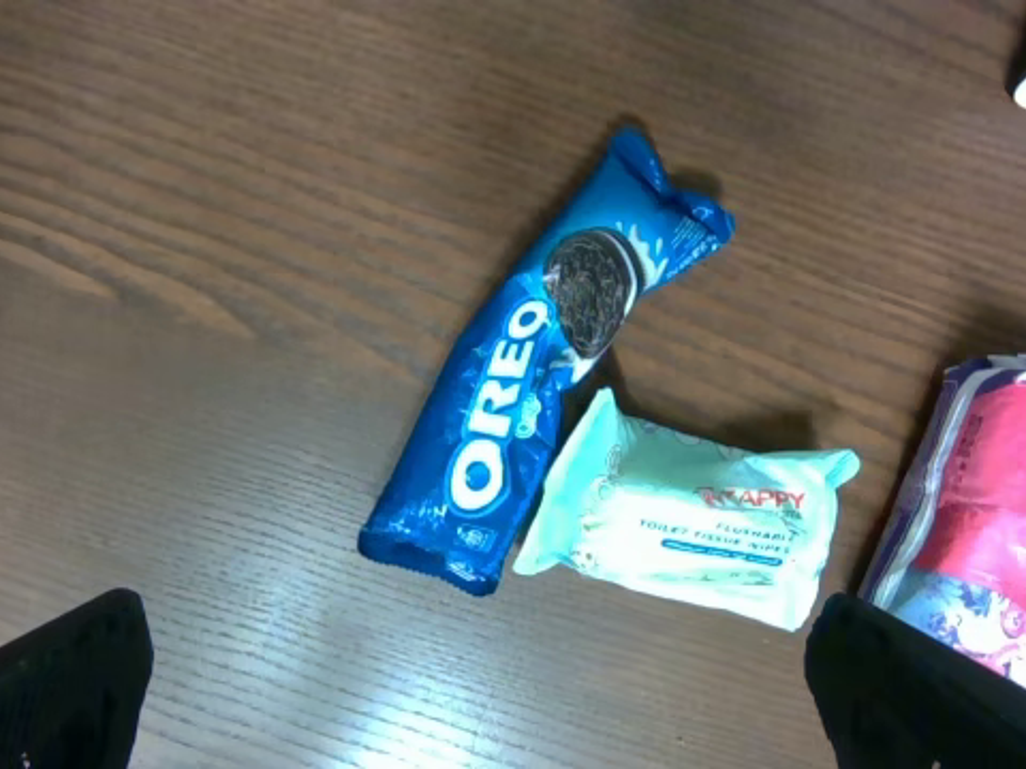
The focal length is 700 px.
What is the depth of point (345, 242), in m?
0.290
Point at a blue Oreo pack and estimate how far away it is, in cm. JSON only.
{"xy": [638, 227], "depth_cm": 26.3}
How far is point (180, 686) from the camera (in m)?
0.300
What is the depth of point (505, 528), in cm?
27.6
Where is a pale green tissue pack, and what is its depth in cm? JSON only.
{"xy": [691, 520], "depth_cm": 26.2}
